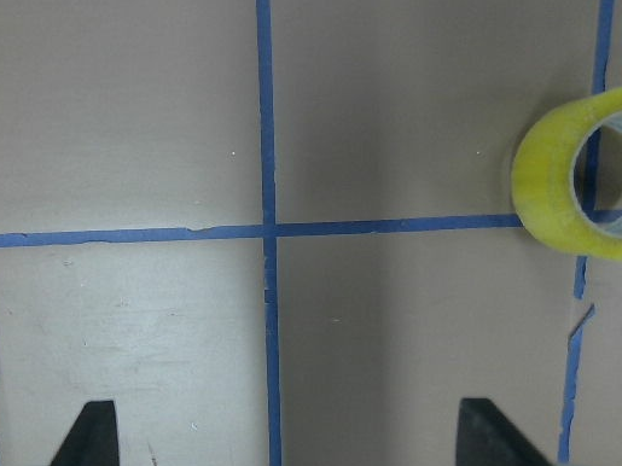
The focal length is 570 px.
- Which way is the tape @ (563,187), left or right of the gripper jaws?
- Right, I think.
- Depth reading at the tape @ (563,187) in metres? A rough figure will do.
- Maybe 0.36 m.
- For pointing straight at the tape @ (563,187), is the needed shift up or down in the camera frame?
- Direction: up.
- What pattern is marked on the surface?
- Crossing straight lines form a grid on the surface.
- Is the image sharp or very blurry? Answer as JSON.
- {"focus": "sharp"}
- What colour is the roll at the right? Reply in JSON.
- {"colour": "yellow"}
